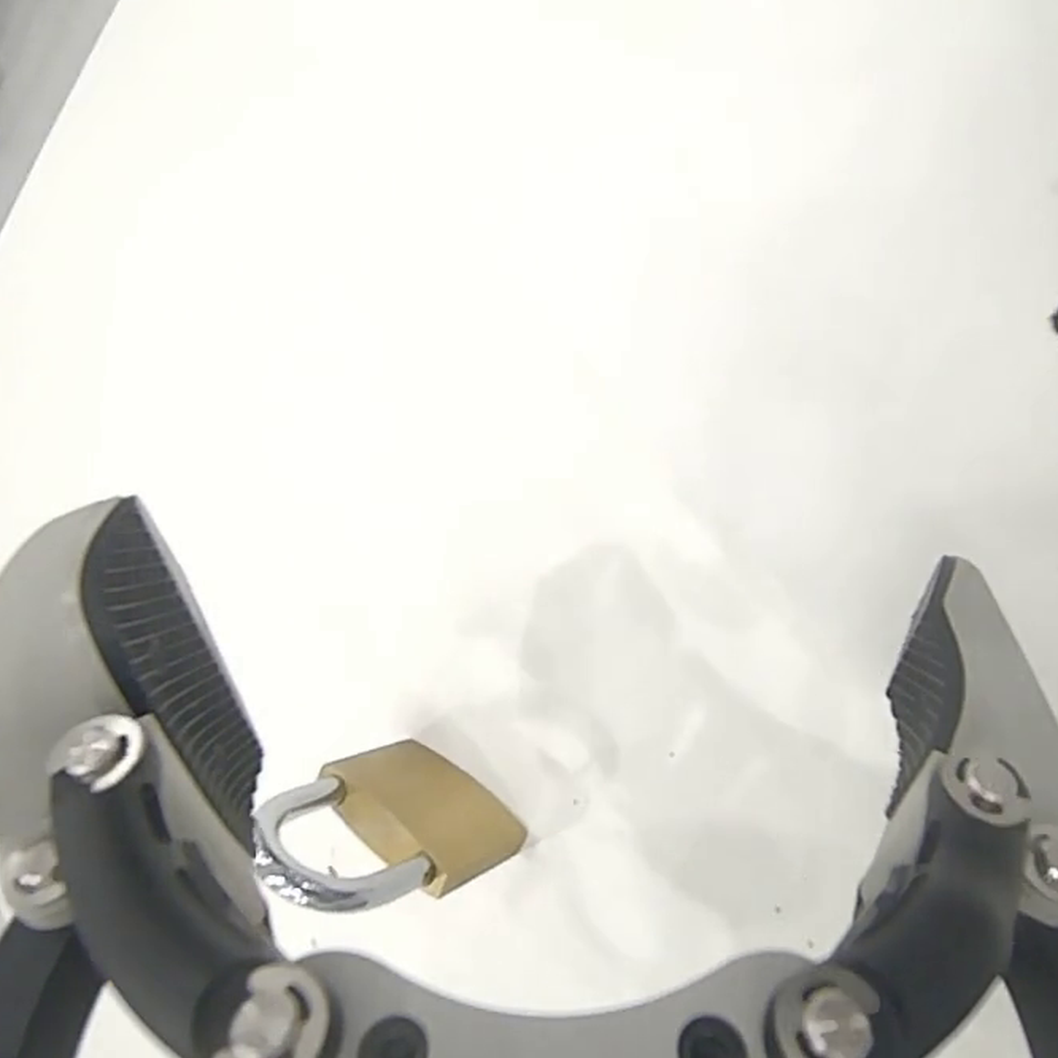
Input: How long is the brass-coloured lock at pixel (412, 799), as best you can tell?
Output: 4.5 cm
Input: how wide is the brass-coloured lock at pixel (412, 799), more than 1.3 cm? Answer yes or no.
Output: Yes
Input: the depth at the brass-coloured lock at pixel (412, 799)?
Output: 18.7 cm
